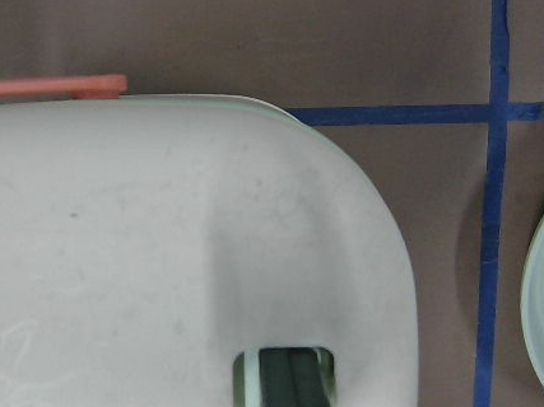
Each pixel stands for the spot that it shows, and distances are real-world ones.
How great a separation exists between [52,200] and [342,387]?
3.46 inches

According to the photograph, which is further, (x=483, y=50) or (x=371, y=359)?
(x=483, y=50)

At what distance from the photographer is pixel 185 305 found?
0.487 feet

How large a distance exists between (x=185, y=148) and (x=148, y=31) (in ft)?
0.608

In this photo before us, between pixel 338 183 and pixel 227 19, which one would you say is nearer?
pixel 338 183

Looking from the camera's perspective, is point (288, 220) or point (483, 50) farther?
point (483, 50)

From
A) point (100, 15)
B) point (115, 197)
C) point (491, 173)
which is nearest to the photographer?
point (115, 197)

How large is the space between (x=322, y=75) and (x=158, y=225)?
7.69 inches

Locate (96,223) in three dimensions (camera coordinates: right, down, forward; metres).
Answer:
(-0.043, 0.005, 0.144)

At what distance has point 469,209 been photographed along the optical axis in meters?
0.336

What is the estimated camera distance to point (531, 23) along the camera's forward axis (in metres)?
0.312

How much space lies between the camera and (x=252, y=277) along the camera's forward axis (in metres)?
0.148

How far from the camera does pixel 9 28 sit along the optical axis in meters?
0.307

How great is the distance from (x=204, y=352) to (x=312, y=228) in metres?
0.042

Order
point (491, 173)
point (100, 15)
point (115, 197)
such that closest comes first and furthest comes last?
point (115, 197) → point (100, 15) → point (491, 173)

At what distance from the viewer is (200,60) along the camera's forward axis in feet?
1.027

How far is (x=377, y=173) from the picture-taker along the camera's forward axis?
32.9 centimetres

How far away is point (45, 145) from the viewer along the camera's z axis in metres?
0.147

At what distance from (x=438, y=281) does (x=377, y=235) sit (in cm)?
20.3

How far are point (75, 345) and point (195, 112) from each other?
6.7 centimetres

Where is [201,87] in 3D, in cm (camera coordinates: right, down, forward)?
(-3.8, -6.3, 31.6)

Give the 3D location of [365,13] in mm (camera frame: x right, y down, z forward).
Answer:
(49, -101, 309)

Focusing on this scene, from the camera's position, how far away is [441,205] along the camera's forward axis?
335 millimetres
